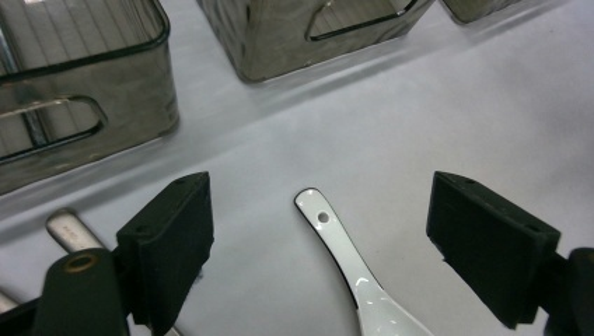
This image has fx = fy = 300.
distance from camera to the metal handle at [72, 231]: 145 mm
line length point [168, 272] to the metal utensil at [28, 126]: 141 mm
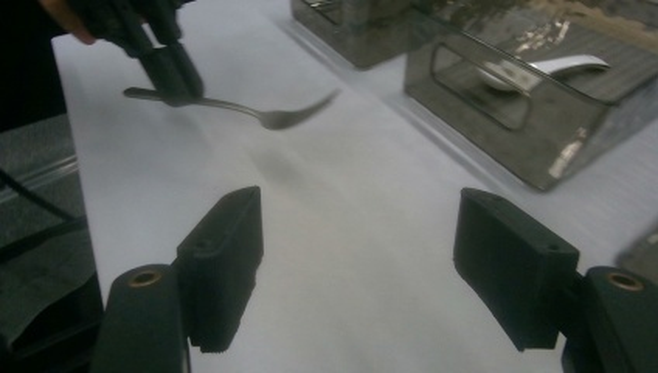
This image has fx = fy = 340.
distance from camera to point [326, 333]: 182 mm
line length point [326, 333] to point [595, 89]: 306 mm
